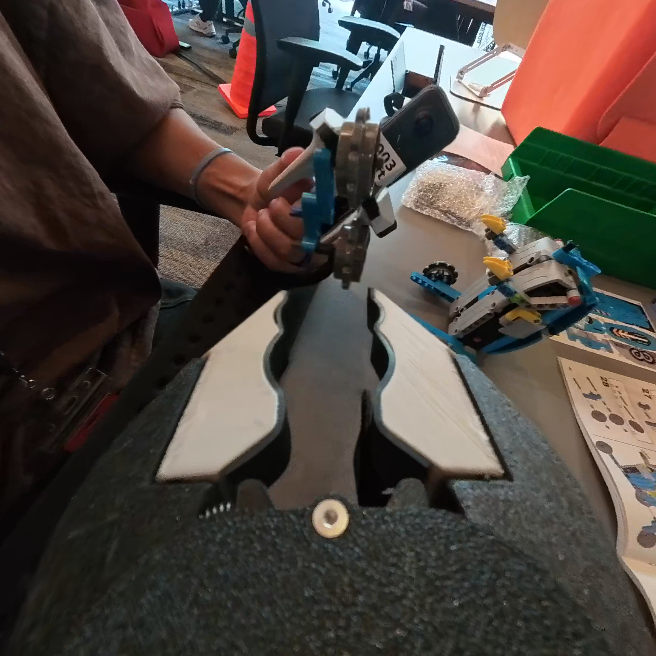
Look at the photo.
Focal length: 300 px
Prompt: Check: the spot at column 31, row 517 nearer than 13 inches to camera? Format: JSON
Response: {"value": true}

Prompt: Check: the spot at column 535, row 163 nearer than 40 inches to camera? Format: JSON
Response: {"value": true}

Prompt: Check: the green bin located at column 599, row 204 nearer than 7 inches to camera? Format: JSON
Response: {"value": false}

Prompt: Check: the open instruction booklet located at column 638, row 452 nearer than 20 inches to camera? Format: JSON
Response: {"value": true}

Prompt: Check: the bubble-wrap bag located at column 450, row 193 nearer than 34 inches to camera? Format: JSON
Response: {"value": true}

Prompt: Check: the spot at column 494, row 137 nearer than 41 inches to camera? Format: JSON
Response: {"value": true}

